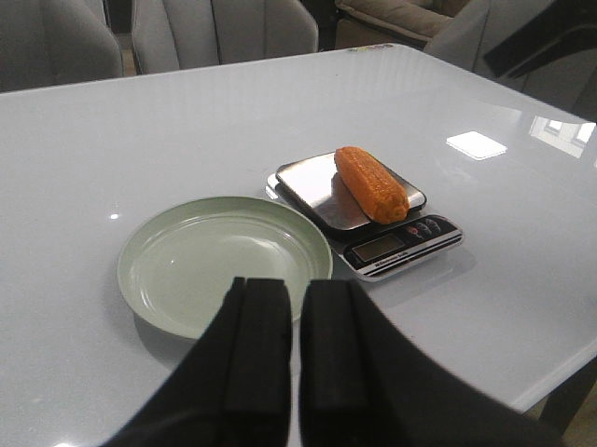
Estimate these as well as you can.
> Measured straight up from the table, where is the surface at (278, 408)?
Its height is 258 millimeters.
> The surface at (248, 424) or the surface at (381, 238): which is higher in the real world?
The surface at (248, 424) is higher.
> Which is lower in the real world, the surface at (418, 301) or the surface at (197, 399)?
The surface at (418, 301) is lower.
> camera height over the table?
The camera is at 325 millimeters.
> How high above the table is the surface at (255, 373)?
Its height is 256 millimeters.
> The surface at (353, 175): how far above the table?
It's 67 millimeters up.
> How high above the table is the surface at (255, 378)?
Its height is 257 millimeters.
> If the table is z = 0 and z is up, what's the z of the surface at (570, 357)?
Its height is 0 millimeters.
